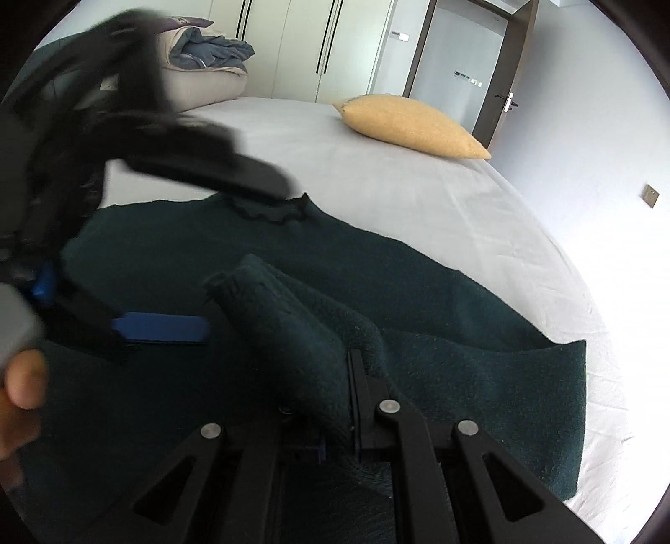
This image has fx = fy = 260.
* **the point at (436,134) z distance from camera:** 552 millimeters
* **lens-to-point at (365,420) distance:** 78 millimeters
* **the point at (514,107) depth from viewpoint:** 1472 millimeters
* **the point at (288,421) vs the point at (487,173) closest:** the point at (288,421)
